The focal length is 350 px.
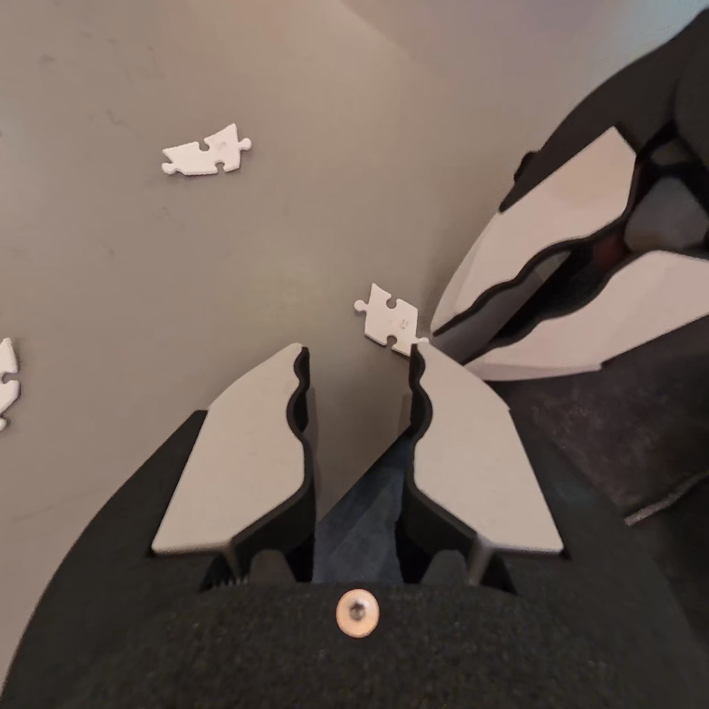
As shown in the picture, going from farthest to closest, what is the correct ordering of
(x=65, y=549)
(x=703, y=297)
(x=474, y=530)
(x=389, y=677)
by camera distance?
1. (x=65, y=549)
2. (x=703, y=297)
3. (x=474, y=530)
4. (x=389, y=677)

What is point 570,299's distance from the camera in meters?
0.195

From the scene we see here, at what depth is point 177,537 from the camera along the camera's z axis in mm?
62

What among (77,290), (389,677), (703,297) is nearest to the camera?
(389,677)

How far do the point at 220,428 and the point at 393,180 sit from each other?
17.5 cm

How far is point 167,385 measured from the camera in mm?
159

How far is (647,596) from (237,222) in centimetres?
20.2

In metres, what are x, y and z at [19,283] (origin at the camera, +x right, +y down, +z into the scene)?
(-0.154, -0.032, 0.165)

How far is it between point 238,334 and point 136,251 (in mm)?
66

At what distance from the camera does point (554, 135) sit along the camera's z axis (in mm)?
125

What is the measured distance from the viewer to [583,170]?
121mm

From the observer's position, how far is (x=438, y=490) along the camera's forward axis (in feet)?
0.226

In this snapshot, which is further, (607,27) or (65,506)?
(607,27)

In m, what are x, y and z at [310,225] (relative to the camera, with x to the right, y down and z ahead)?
(-0.023, -0.068, 0.190)

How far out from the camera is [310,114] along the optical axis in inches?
8.23

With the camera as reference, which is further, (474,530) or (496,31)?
(496,31)

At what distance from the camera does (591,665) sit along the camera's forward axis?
41 millimetres

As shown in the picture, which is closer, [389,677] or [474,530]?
[389,677]

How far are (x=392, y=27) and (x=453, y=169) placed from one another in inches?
4.33

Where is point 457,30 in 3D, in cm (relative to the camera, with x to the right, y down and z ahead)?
(6.9, -21.5, 24.1)

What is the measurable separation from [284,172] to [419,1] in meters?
0.166

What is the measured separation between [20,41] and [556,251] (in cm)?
29.6

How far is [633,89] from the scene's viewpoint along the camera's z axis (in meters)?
0.113
